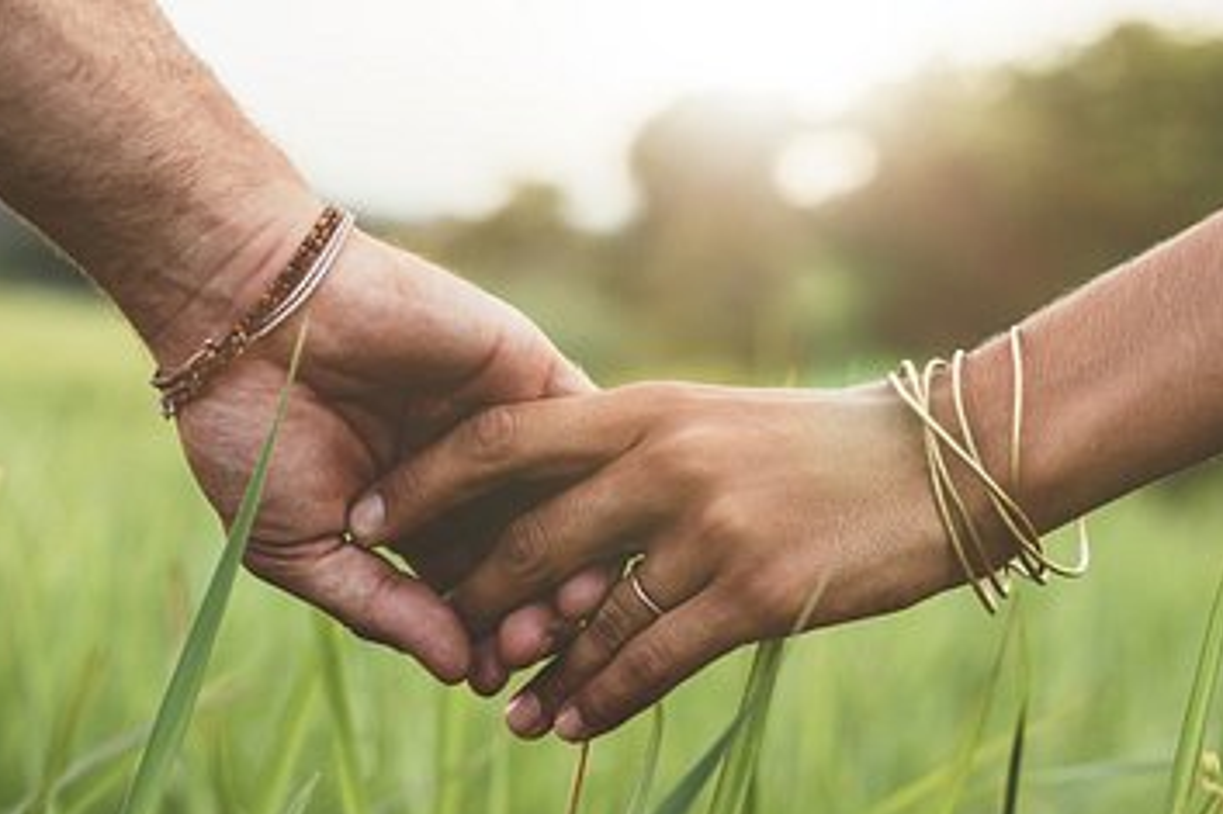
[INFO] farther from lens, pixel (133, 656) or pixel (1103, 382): pixel (133, 656)
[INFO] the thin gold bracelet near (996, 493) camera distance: 77.3 cm
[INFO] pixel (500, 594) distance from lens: 83.8 cm
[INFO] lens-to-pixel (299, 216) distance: 82.0 cm
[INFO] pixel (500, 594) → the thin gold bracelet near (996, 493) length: 15.0 cm
